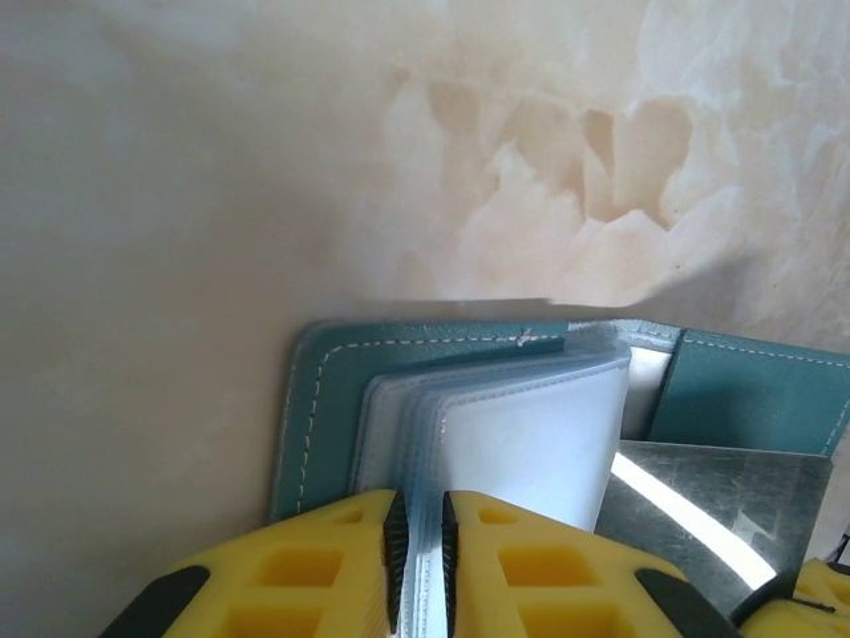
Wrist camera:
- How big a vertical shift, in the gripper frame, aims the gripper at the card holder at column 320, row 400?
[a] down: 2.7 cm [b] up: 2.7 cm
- b
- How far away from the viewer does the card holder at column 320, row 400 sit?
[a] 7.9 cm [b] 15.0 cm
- a
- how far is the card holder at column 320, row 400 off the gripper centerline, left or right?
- Left: 1.5 cm
